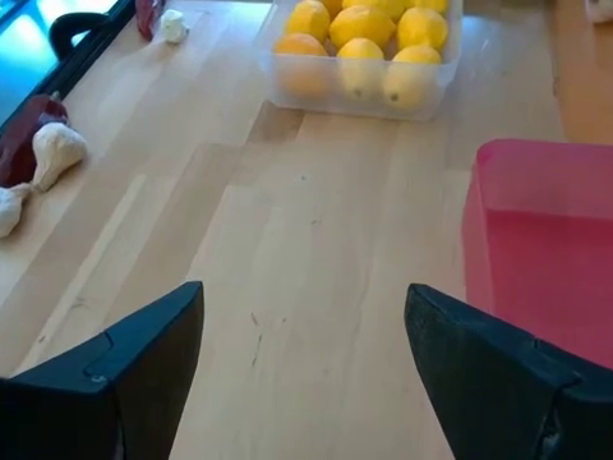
Input: is the yellow lemon at 359,70 thinner than 2 centimetres across
Answer yes or no.
Output: no
Input: Please tell me the depth of the garlic bulb at 59,145 as seen from the camera. Report lengths in centimeters.
Output: 38.8 centimetres
Input: Range to the yellow lemon at 359,70 (centimeters)?
Output: 37.0 centimetres
